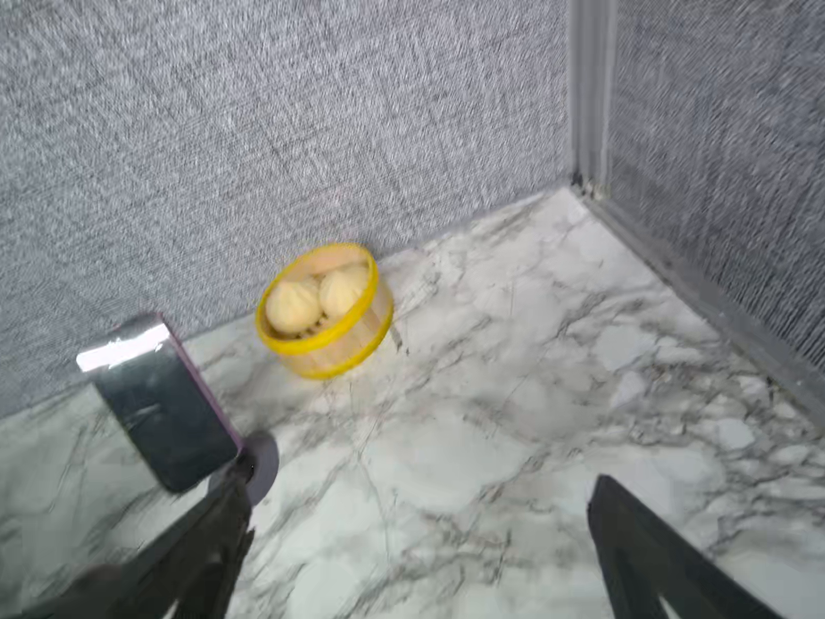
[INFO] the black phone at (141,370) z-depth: 29.9 cm
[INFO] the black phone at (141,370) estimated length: 14.3 cm
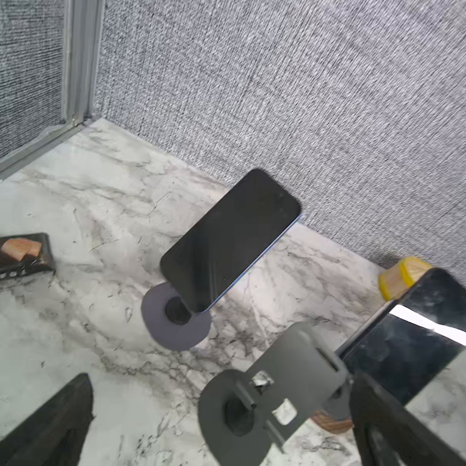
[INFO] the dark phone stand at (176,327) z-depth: 29.3 cm
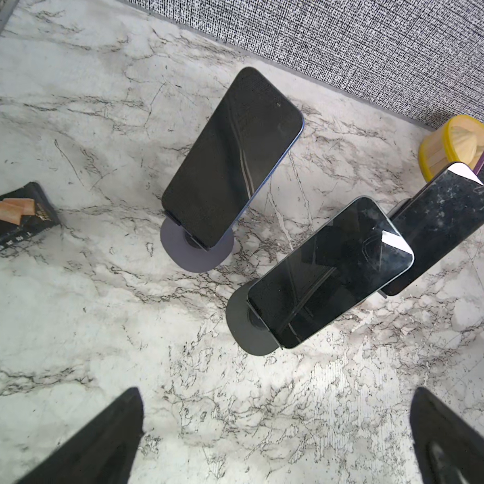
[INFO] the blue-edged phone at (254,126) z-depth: 23.1 cm
